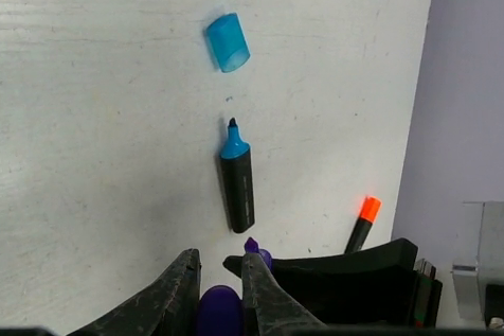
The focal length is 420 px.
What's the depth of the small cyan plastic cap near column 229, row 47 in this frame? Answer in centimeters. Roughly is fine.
~28cm
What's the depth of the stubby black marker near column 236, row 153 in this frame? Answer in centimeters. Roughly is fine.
~31cm
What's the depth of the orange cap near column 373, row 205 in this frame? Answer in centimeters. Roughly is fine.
~57cm
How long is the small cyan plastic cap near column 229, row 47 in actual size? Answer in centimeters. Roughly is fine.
~4cm
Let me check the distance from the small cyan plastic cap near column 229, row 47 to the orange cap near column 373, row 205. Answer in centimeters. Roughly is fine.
~36cm
